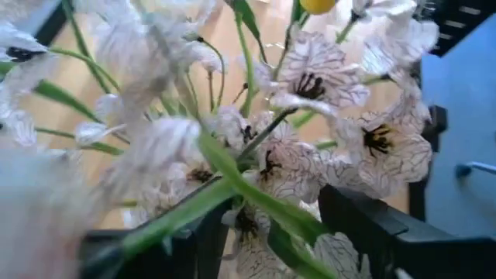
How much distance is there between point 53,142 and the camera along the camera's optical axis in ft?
1.387

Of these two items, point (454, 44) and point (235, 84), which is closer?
point (235, 84)

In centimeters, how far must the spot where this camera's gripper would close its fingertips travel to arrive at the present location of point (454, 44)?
97.6

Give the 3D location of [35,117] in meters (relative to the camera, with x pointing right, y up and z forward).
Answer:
(-0.378, 0.043, 0.436)

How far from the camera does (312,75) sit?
11.1 cm

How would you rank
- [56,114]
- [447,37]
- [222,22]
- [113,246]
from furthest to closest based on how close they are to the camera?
[447,37] > [222,22] > [56,114] > [113,246]

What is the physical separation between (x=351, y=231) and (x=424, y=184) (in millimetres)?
486

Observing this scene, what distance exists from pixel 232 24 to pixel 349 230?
568 mm

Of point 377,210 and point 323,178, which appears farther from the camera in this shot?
point 323,178

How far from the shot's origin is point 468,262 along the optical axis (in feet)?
0.127

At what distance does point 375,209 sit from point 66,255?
7.3cm

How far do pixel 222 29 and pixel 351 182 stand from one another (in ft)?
1.761

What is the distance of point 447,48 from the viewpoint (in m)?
0.800

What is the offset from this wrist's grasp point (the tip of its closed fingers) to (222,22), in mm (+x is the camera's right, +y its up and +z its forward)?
(-73, 284, 447)

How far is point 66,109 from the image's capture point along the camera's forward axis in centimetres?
44.6

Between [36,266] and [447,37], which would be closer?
[36,266]

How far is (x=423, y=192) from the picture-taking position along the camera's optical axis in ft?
1.486

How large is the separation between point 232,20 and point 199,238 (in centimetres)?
58.3

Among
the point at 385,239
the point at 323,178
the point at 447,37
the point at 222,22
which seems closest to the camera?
the point at 385,239

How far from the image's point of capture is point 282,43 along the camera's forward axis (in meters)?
0.552

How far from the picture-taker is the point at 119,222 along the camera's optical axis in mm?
384

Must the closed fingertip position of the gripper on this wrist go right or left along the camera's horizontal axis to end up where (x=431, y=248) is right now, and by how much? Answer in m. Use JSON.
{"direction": "right", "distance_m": 0.023}

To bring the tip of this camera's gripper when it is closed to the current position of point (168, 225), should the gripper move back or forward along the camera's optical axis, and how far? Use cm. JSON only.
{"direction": "back", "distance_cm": 4.7}

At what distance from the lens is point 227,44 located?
0.535m

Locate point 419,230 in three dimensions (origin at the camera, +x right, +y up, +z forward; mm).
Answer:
(42, -22, 61)

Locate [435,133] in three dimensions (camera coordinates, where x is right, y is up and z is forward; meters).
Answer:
(0.337, 0.015, 0.452)

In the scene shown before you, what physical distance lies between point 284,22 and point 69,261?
2.040ft
